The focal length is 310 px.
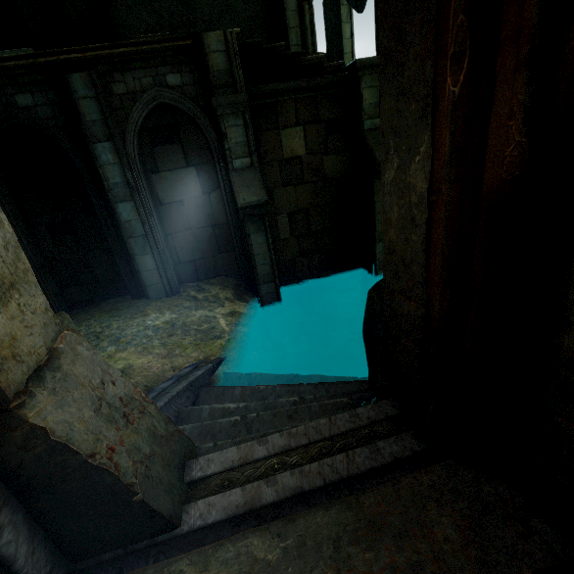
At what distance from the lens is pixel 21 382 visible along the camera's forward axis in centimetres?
142

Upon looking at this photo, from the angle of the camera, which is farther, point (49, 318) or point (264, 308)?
point (264, 308)

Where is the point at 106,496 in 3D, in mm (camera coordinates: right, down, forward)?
(-960, 1111, 1629)

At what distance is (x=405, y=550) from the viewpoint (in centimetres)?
157

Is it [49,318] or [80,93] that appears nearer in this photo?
[49,318]

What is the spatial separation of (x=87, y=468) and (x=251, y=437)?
186cm

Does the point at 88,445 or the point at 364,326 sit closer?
the point at 88,445

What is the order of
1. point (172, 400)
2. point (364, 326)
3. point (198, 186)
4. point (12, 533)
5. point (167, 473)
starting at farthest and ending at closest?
point (198, 186)
point (172, 400)
point (364, 326)
point (167, 473)
point (12, 533)

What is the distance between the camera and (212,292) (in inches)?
342

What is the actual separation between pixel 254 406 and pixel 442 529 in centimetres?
304

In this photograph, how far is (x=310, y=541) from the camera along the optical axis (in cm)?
168

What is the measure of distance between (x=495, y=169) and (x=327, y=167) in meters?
7.50

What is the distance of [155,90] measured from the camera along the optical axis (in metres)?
6.68

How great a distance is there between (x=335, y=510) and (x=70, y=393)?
5.31 feet

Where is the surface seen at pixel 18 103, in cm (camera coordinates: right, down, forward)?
(-536, -365, 624)

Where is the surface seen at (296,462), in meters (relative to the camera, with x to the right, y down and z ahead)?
(0.06, 1.22, 2.16)

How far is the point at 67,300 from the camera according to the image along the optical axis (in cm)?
827

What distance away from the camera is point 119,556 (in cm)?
176

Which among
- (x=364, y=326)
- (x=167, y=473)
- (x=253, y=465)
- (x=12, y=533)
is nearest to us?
(x=12, y=533)

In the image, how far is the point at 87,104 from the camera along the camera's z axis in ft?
21.0

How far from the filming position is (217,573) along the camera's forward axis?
160 cm

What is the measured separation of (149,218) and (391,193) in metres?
6.97

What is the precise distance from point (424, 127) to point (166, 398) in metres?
4.34
